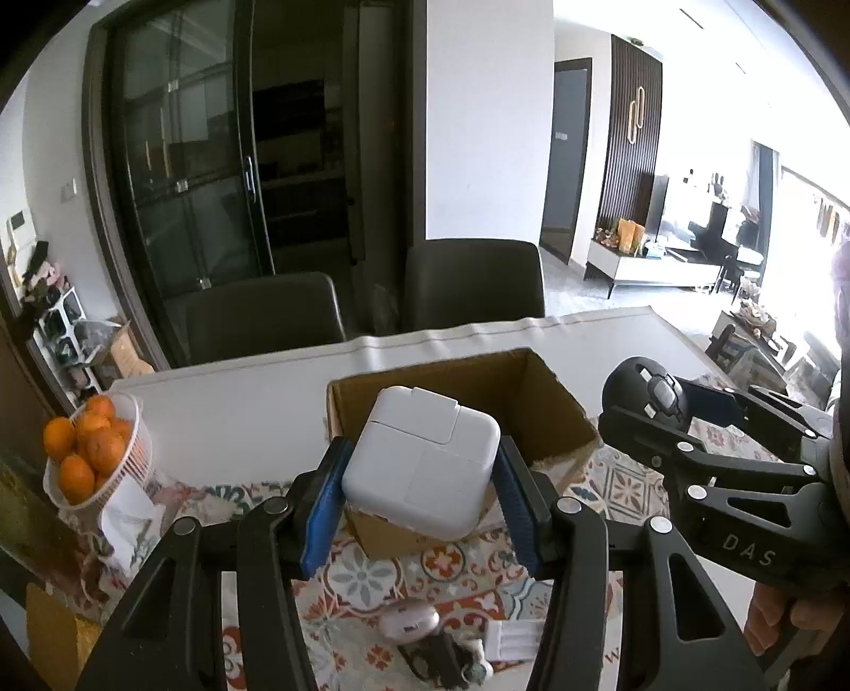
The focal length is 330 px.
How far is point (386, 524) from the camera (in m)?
0.24
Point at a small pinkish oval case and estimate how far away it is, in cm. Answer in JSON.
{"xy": [409, 620], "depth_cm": 24.5}
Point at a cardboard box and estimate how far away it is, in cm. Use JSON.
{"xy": [553, 415], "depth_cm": 34.0}
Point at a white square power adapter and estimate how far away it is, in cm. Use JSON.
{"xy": [423, 460], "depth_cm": 9.5}
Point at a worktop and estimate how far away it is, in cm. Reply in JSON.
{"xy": [239, 410], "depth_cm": 49.4}
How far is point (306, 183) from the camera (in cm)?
264.1
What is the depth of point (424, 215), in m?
1.31
